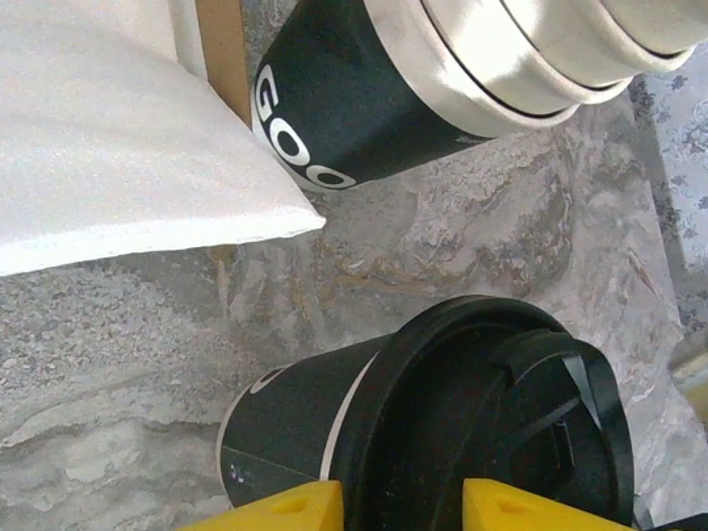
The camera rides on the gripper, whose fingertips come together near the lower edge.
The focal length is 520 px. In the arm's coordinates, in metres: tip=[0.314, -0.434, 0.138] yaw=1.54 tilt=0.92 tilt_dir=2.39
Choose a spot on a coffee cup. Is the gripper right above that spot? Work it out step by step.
Coffee cup: at (486, 426)
Spot straight below the gripper: (399, 510)
Offset right in the image ≈ 0.015 m
Offset up in the image ≈ 0.014 m
Image right, in the arm's axes = (cos(yaw), sin(yaw)) = (cos(1.54), sin(1.54)) = (0.031, 1.000)
Image up, in the arm's axes = (-sin(yaw), cos(yaw)) = (-1.000, 0.031)
Move = offset right · image right + offset up · image up = 0.015 · (0.031, 1.000) + 0.014 · (-1.000, 0.031) = (-0.014, 0.015) m
Goal = tip + move = (0.314, -0.434) + (-0.014, 0.015) = (0.300, -0.419) m
Distance to move = √((-0.014)² + 0.015²) = 0.021 m
Lined up (within 0.02 m)? 0.021 ≥ 0.02, so no
